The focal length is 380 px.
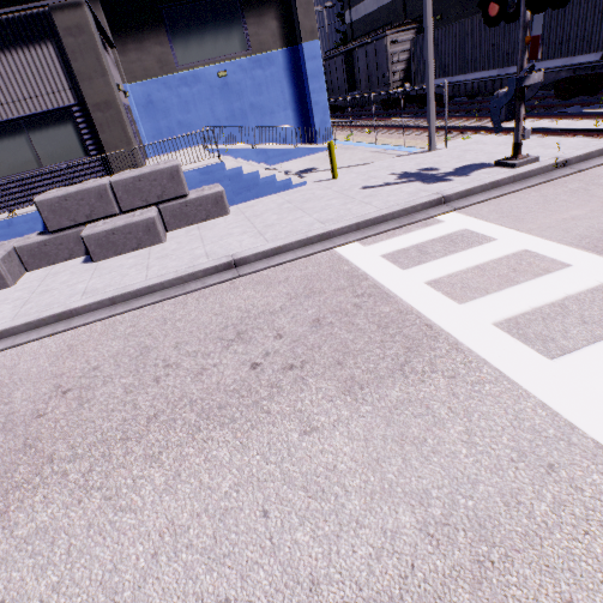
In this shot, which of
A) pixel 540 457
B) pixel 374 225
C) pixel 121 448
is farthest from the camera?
pixel 374 225

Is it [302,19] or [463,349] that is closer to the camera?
[463,349]

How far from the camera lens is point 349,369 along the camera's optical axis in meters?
4.72

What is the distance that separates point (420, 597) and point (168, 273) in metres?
6.81

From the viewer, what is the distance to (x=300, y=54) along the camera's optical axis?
19.9 m

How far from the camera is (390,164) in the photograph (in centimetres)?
1290

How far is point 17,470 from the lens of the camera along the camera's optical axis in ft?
13.6

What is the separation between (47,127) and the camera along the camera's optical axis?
1114 centimetres

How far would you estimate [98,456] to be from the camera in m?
4.16

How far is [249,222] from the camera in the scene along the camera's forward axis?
10.2 m

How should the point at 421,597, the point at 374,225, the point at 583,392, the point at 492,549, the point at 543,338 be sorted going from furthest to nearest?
the point at 374,225, the point at 543,338, the point at 583,392, the point at 492,549, the point at 421,597

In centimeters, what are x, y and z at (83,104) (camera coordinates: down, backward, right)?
(-609, -1111, -676)

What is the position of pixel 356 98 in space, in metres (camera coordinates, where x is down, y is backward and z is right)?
(-15.98, -30.05, 4.23)

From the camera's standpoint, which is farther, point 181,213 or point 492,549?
point 181,213

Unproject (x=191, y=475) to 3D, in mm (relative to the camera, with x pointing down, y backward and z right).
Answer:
(1701, -3754, -1097)

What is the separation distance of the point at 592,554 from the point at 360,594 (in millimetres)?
1541

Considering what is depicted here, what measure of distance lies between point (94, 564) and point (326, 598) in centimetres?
194

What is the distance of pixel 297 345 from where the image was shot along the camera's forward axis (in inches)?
210

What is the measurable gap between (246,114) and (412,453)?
2066 centimetres

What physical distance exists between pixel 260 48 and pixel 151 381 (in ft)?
65.4

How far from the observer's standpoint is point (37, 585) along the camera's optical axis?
120 inches

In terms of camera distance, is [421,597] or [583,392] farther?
[583,392]

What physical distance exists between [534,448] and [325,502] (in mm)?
1820
